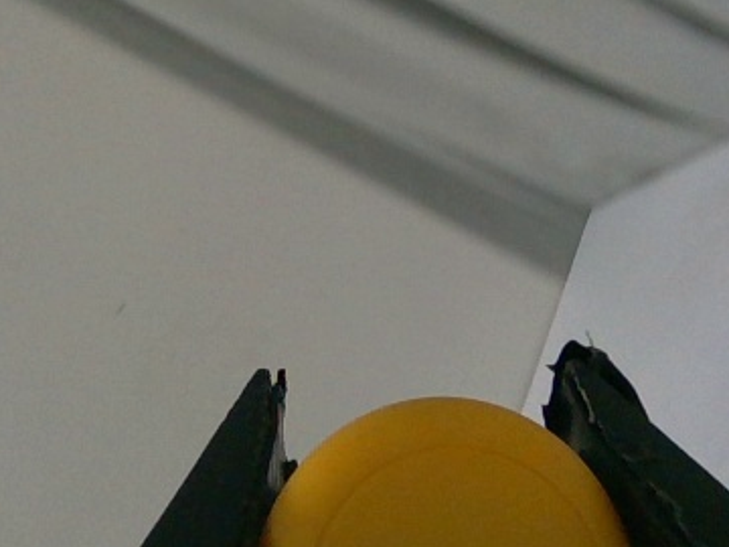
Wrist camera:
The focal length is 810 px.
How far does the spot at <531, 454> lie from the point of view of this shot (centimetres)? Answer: Approximately 8.1 cm.
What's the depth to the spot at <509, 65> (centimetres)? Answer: Approximately 68.3 cm.
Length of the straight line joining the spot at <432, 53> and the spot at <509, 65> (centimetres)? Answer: Approximately 6.9 cm.
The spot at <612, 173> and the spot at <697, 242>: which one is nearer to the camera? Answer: The spot at <697, 242>.
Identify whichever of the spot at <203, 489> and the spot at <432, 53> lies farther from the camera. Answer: The spot at <432, 53>.
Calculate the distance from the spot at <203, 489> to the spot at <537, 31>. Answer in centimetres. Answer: Approximately 60.5 cm.
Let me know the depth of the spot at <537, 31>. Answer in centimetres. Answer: Approximately 62.5 cm.
